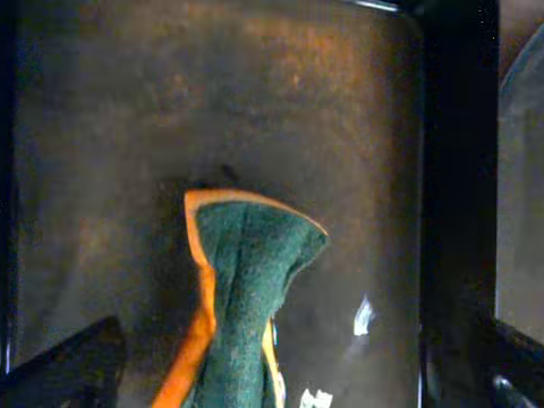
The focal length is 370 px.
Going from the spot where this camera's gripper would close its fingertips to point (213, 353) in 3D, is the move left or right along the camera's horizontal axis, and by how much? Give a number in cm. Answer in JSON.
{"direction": "left", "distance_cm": 2.4}

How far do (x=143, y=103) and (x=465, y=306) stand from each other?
0.158m

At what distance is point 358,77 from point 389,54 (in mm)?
21

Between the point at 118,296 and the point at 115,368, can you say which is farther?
the point at 118,296

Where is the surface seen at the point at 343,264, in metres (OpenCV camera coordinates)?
(0.034, 0.028, 0.169)

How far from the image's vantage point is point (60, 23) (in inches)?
5.73

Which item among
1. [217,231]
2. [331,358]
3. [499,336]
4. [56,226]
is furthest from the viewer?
[331,358]

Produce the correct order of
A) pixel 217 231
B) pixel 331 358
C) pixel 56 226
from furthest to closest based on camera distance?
pixel 331 358 > pixel 56 226 > pixel 217 231

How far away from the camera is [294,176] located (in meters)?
0.164

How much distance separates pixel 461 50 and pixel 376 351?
142 millimetres

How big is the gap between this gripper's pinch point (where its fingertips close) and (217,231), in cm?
4.2

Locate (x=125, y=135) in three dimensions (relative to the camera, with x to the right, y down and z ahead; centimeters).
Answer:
(-5.8, -2.7, 15.0)

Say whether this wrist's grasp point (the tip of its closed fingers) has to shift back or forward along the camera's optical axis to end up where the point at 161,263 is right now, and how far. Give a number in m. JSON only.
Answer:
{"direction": "forward", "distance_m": 0.057}

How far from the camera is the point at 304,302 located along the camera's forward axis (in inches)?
6.48

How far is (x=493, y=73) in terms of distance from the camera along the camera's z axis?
139mm

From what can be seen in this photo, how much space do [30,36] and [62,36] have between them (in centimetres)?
1.1

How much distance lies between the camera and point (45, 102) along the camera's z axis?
0.144m

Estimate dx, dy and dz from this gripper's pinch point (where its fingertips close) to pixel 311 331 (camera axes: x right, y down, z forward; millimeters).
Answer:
(12, 24, 70)

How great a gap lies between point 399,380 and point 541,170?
139 mm

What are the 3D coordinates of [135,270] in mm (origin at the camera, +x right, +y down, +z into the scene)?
(-54, 26, 150)

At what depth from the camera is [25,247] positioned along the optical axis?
14.2 cm

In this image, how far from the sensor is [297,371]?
0.164 metres

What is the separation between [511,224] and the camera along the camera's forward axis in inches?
7.49

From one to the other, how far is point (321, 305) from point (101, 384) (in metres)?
0.101

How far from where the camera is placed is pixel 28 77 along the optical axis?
0.143 m

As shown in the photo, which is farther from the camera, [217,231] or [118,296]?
[118,296]

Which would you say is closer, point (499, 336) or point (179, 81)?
point (499, 336)
